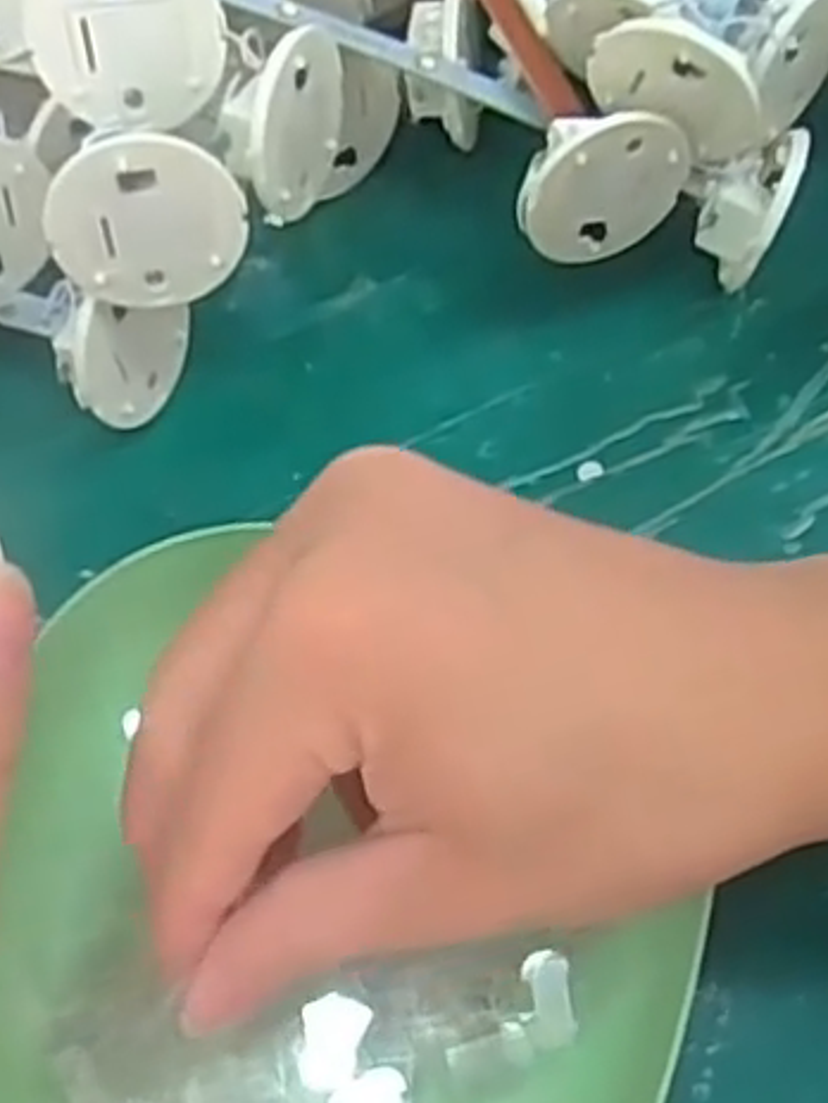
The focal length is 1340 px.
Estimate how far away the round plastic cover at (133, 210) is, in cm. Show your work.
Endpoints: (44, 220), (248, 220)
Real size ≈ 4.1 cm
Size in pixels = 248 - 44 = 204 px
Distance from the camera = focal length × real size / size in pixels = 1340 × 4.1 / 204 = 26.9 cm
